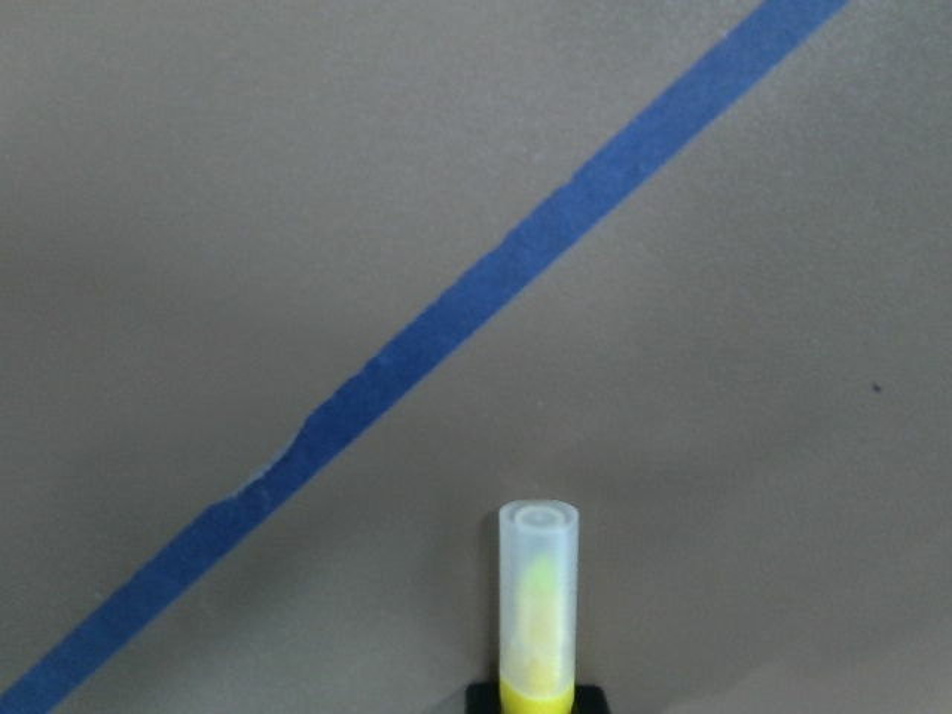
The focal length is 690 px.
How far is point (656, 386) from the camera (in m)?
0.138
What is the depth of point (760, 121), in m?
0.128
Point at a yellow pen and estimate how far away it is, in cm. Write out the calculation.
Pixel: (534, 603)
Opposite edges: (499, 606), (576, 606)
Apparent size = 576 - 499 = 77 px
Actual size ~ 1.6 cm
Distance from the camera = focal length * actual size / apparent size = 690 * 1.6 / 77 = 14.3 cm
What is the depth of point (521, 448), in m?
0.141
